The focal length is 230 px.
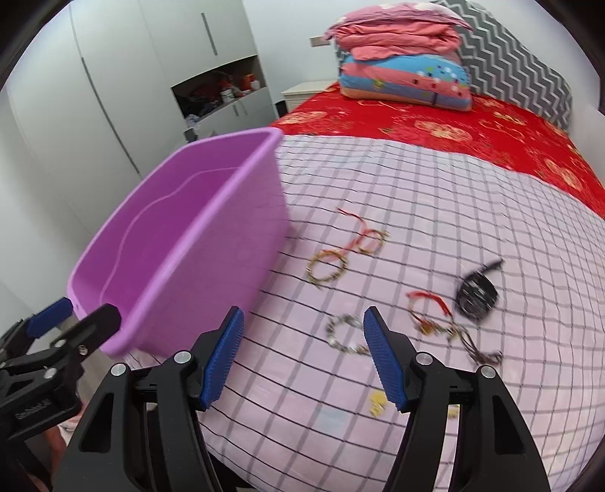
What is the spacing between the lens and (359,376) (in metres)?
0.262

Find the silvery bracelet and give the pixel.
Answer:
(346, 335)

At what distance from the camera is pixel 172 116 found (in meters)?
1.229

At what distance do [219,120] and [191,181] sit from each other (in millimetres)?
1615

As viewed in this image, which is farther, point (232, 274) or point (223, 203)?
point (232, 274)

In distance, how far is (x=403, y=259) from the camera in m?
0.354

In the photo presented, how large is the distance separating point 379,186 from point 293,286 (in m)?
0.293

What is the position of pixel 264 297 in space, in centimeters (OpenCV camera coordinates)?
(-6.2, 6.2, 35.6)

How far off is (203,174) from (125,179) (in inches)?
48.09

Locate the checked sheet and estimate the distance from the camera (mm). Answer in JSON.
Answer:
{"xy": [435, 197], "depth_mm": 427}

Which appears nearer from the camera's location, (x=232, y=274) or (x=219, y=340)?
(x=219, y=340)

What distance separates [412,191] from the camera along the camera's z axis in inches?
17.68

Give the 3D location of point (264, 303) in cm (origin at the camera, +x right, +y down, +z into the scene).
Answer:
(-6.0, 7.0, 34.9)

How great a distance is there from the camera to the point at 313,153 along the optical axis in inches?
24.37

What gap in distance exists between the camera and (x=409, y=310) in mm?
302

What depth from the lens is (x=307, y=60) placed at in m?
1.518

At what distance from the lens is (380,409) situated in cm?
22.9

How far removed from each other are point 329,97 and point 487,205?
3.450 feet

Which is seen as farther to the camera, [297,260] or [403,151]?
[403,151]
